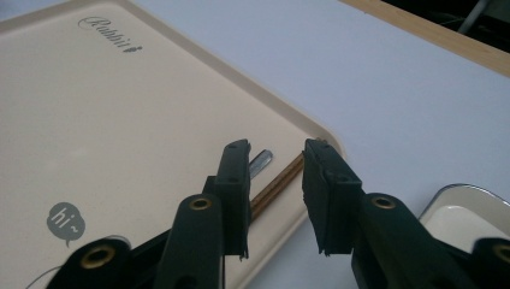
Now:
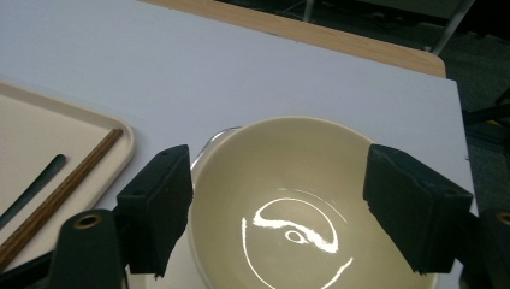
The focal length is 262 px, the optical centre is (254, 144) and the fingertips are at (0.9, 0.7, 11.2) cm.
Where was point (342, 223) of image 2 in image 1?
out of view
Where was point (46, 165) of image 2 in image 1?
[254, 157]
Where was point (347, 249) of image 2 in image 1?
out of view
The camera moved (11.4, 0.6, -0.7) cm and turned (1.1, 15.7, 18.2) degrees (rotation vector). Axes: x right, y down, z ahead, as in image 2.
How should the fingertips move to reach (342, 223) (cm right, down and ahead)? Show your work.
Same point in image 1: out of view, so can't triangulate
Depth ≈ 17.6 cm
Right of the camera = (x − centre x) × depth / focal length = (342 − 254) × 17.6 / 262 = 5.9 cm
Down from the camera = (y − centre y) × depth / focal length = (223 − 144) × 17.6 / 262 = 5.3 cm
Offset = (right, down, depth) − fingertips = (5.9, 5.3, 17.6) − (0.9, 0.7, 11.2) = (5.0, 4.6, 6.4) cm
Would the fingertips close on that exact spot? no
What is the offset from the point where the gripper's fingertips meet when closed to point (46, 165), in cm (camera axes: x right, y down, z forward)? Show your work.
Same point in image 1: (254, 157)
Lens distortion: small
Without the rotation = (254, 157) rotated by (-1.1, -15.7, -18.2) degrees = (187, 174)
Disparity in x = 187 − 46 = 141 px
Pixels from centre = 187 − 254 = -67 px
Depth = (focal length × move right − pixels from centre × move ahead) / disparity = (262 × 11.4 − (-67) × (-0.7)) / 141 = (2986.8 − 46.9) / 141 = 2939.9 / 141 = 20.9 cm
Right of the camera ≈ -16.8 cm
Down from the camera ≈ 1.7 cm
Offset = (right, down, depth) − fingertips = (-16.8, 1.7, 20.9) − (0.9, 0.7, 11.2) = (-17.7, 1.0, 9.7) cm
Would the fingertips close on that exact spot? no
